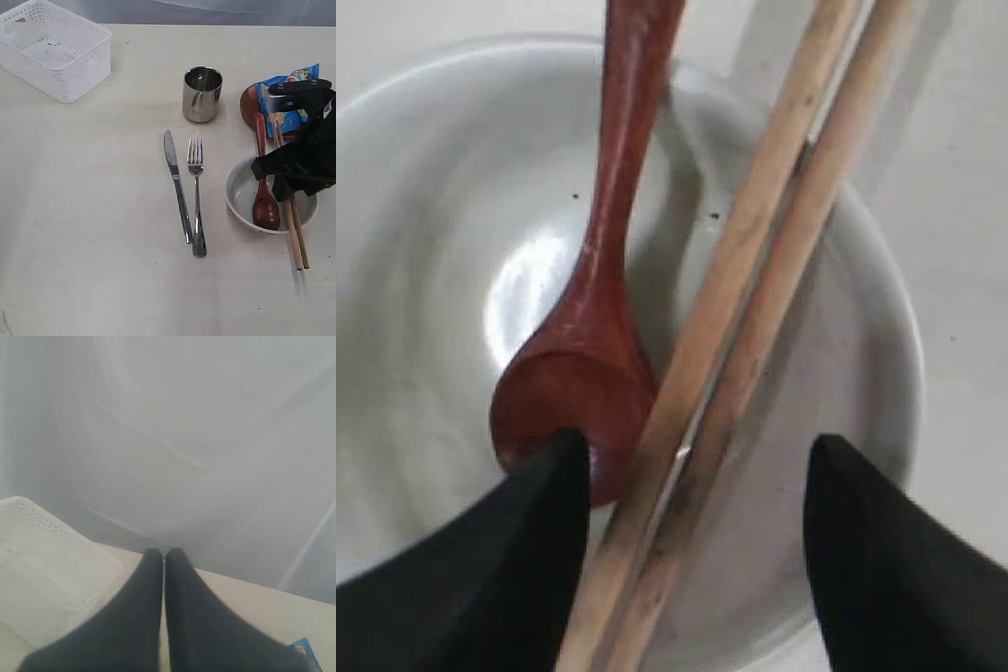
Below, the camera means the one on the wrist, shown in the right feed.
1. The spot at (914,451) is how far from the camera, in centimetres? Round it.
13
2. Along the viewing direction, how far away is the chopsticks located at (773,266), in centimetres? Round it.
12
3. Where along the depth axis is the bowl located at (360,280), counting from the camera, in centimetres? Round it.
15
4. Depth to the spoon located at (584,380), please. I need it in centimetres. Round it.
15
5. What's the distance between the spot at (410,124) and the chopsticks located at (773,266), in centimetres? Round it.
7
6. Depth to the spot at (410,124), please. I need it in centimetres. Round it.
13
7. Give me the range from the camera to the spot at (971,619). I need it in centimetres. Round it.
7
